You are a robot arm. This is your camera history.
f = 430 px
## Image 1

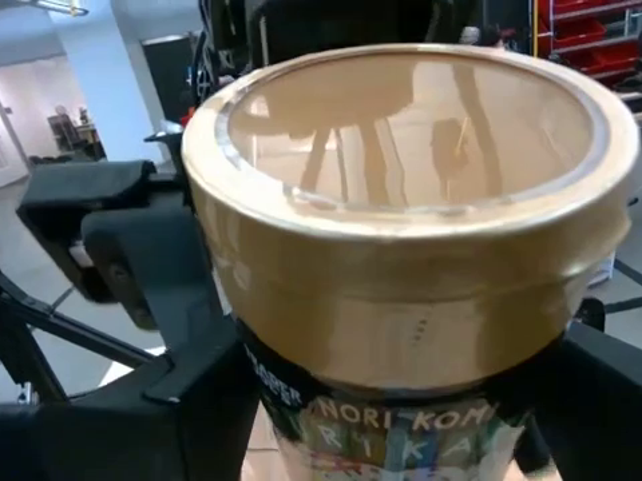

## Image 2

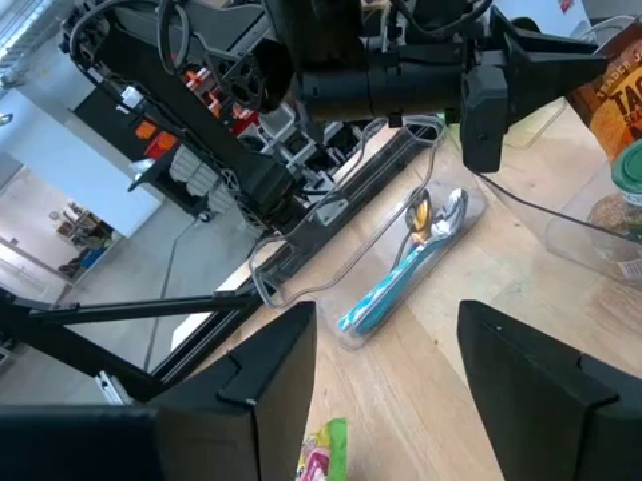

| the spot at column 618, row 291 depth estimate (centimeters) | 29.9 |
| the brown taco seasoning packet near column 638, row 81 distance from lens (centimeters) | 28.7 |
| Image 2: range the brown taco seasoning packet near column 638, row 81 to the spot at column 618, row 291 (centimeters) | 14.8 |
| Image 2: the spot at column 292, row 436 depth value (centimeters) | 8.1 |
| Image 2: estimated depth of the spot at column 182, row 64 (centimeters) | 38.4 |
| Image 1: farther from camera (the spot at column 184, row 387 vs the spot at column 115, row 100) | spot at column 115, row 100 |
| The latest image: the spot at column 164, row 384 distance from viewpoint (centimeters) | 71.8 |
